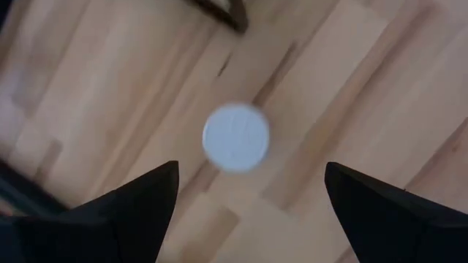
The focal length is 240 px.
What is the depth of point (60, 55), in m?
0.224
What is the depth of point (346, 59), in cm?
19.0
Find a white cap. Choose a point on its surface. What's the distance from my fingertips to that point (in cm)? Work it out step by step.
Where the fingertips would meet: at (257, 175), depth ≈ 11.0 cm
White cap: at (236, 131), depth ≈ 13.1 cm
Ahead = object depth − fingertip depth = 13.1 − 11.0 = 2.1 cm
Right of the fingertips ≈ -1.0 cm
Down from the fingertips ≈ -2.1 cm
Distance = √(ahead² + right² + down²) = √(2.1² + (-1.0)² + (-2.1)²) = 3.1 cm
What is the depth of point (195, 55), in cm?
20.6
